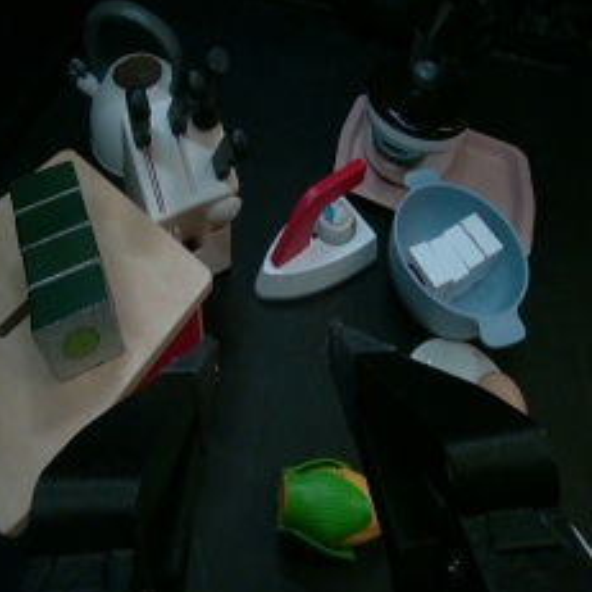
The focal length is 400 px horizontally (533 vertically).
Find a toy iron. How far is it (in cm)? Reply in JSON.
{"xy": [324, 242], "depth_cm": 40.6}
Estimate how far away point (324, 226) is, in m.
0.399
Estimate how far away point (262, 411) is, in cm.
35.0
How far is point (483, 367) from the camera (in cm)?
36.5
